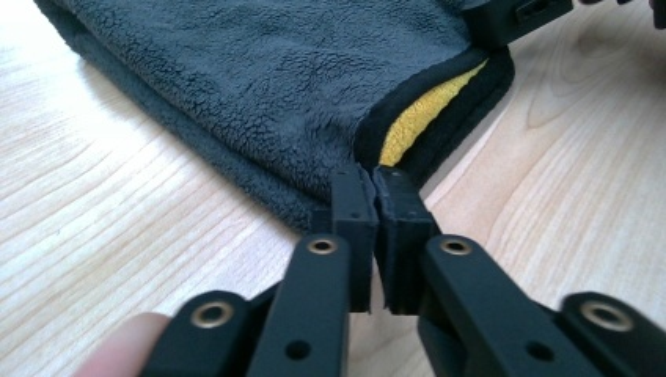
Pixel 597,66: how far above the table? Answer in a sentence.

Pixel 597,66 is 0.0 cm above the table.

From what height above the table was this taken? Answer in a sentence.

The camera is 11.1 cm above the table.

